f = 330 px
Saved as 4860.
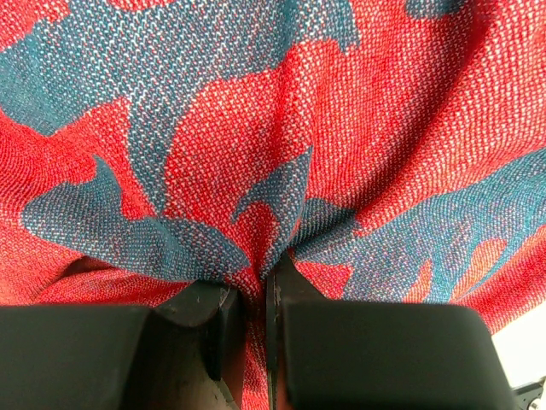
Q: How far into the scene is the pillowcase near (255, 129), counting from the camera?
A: around 3.7 inches
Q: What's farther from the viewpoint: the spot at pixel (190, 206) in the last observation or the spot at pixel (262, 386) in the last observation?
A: the spot at pixel (262, 386) in the last observation
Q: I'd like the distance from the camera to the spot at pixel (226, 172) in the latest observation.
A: around 3.8 inches
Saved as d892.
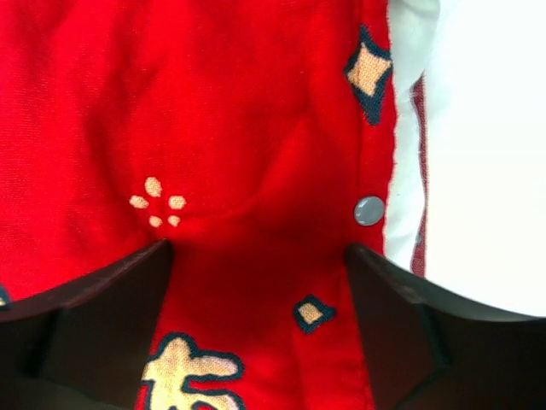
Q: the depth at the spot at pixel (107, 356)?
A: around 3.7 inches
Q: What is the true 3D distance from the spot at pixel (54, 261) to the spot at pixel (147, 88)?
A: around 3.5 inches
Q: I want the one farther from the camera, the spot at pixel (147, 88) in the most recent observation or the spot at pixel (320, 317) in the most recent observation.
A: the spot at pixel (320, 317) in the most recent observation
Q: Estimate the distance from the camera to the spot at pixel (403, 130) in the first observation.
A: around 4.1 inches
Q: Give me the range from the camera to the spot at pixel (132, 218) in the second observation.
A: around 5.6 inches
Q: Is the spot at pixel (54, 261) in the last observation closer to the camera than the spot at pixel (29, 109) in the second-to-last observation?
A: no
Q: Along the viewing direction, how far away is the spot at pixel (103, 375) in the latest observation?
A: around 3.6 inches
